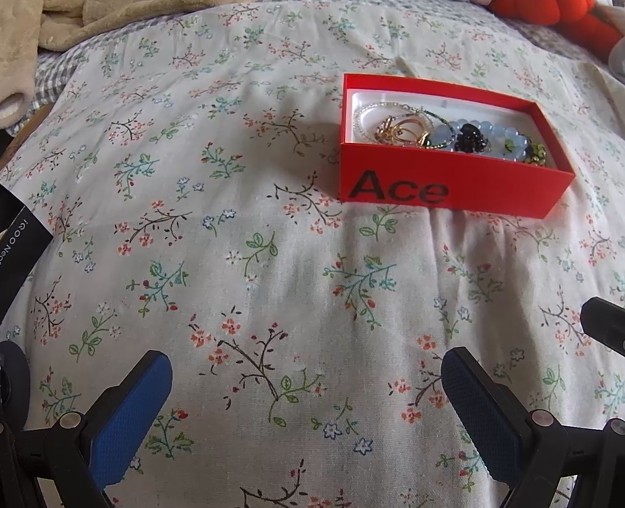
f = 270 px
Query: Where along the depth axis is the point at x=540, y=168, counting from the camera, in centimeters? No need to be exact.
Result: Around 17 centimeters.
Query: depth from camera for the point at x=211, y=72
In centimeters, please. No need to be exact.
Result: 35 centimeters from the camera.
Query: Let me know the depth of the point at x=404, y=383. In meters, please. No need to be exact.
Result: 0.16 meters from the camera.
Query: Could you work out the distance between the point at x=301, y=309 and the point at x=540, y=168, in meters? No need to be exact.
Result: That's roughly 0.19 meters.
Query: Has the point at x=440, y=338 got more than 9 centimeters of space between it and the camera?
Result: Yes
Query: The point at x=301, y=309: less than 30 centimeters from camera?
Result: Yes
